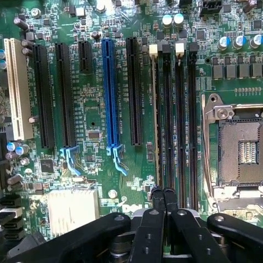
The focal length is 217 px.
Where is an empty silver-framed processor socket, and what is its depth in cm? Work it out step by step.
Pixel: (248, 147)
Opposite edges: (248, 104), (250, 198)
Span in pixels = sqrt((250 - 248)^2 + (198 - 104)^2) = 94 px
Physical span: about 8.1 cm
Depth = focal length * physical span / span in pixels = 217 * 8.1 / 94 = 18.7 cm
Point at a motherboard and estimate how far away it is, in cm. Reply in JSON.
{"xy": [107, 186], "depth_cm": 20.0}
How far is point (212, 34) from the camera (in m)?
0.178
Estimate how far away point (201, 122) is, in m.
0.185
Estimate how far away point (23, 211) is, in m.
0.209
